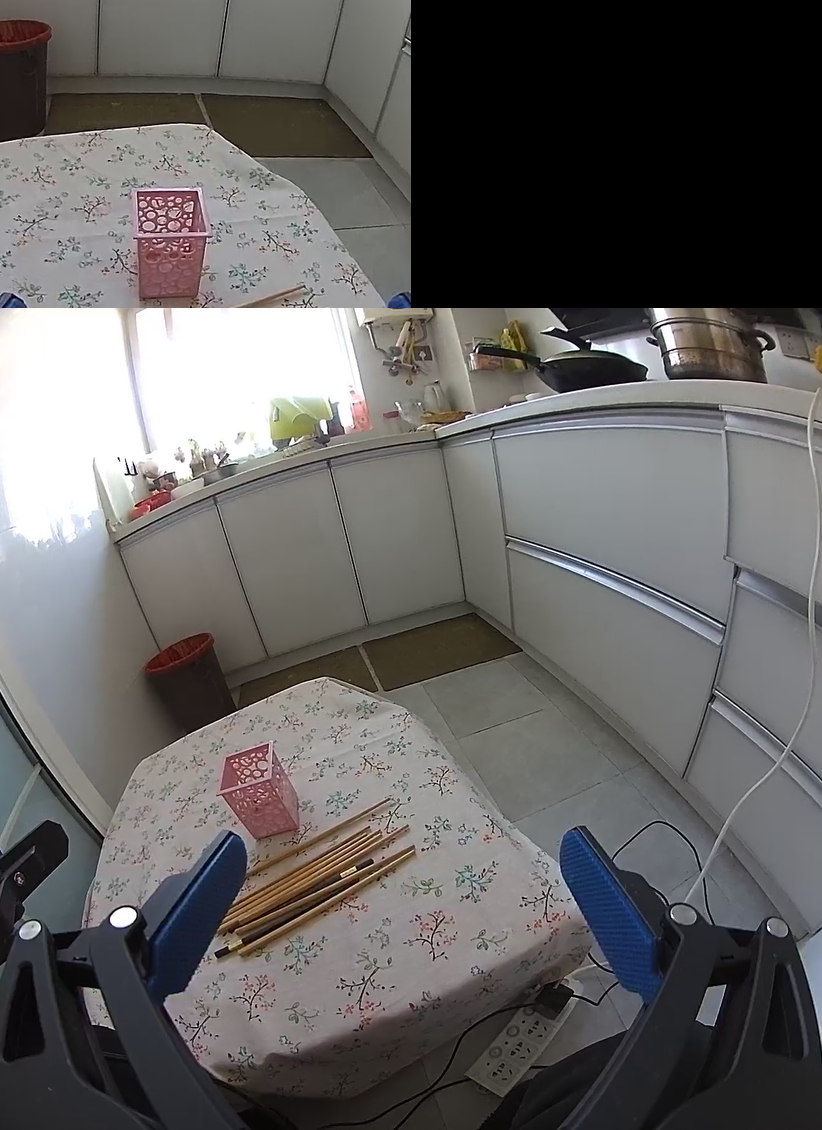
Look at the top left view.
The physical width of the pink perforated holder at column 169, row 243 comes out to 6.9 cm.
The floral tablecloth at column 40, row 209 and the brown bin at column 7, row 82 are 63.5 cm apart.
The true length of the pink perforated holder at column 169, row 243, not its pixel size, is 12.2 cm.
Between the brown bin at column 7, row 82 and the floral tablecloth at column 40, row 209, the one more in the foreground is the floral tablecloth.
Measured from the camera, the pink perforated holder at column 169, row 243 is 42.5 cm away.
